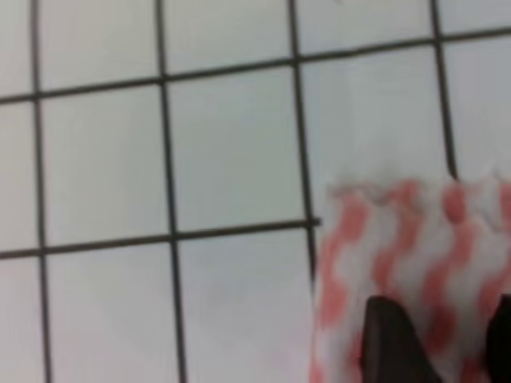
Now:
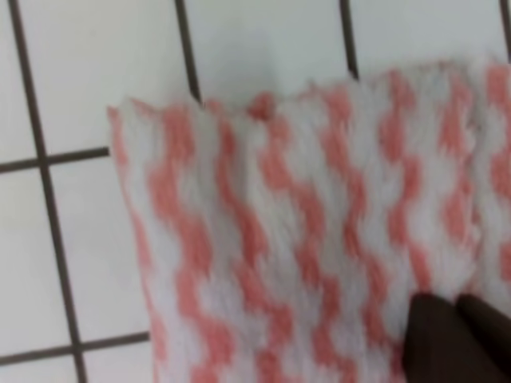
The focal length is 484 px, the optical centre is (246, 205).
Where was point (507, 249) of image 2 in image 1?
out of view
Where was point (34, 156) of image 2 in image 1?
[169, 230]
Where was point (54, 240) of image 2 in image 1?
[177, 303]
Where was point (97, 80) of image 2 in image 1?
[226, 169]
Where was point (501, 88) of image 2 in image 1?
out of view
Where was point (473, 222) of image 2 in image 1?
out of view
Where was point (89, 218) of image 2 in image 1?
[209, 286]
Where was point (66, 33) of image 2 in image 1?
[204, 131]
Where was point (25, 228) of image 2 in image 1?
[155, 291]
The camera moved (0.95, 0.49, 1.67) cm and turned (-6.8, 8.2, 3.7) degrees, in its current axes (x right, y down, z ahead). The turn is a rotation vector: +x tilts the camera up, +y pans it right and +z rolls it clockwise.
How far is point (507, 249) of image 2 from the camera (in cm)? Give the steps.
Match in image 1: out of view, so can't triangulate
Estimated depth ≈ 13.3 cm
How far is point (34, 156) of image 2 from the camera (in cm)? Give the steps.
Match in image 1: (169, 230)
Lens distortion: small
Corrected for the turn = (169, 230) rotated by (6.8, -8.2, -3.7) degrees = (96, 180)
Parallax in x = 96 − 34 = 62 px
Pixels from centre = 96 − 246 = -150 px
Depth = (focal length × move right − pixels from centre × move ahead) / parallax = (484 × 0.95 − (-150) × 1.67) / 62 = (459.8 − (-250.5)) / 62 = 710.3 / 62 = 11.5 cm
